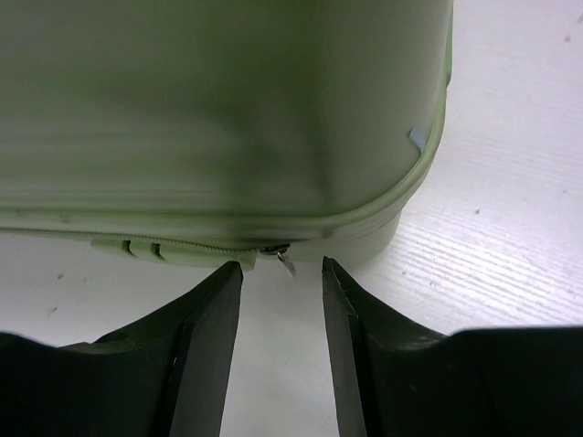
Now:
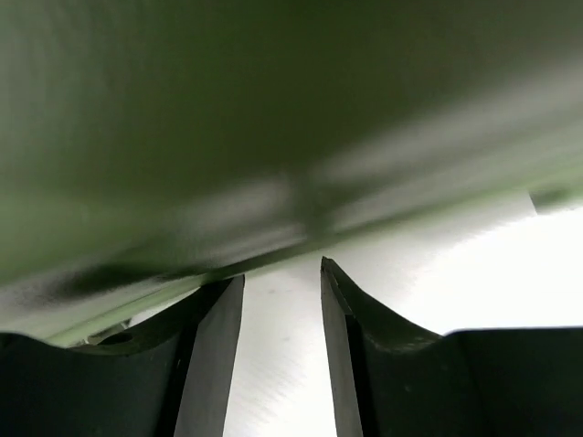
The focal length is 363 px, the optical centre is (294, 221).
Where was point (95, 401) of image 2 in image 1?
on the gripper
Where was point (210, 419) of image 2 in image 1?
on the gripper
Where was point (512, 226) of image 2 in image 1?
hidden
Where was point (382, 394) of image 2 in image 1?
on the gripper
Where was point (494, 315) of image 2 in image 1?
hidden
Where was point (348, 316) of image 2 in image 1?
on the gripper
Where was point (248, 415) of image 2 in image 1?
out of view
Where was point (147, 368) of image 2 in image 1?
on the gripper
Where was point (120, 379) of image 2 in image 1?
on the gripper
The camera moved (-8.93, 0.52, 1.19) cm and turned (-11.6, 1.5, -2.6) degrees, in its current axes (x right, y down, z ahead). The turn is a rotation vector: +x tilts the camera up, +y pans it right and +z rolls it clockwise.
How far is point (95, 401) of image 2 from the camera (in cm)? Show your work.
Same point in image 1: it moves with the camera, so can't triangulate
Depth by eye ≈ 4.6 cm
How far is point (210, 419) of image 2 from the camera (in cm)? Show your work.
Same point in image 1: it moves with the camera, so can't triangulate
Depth by eye ≈ 9.1 cm
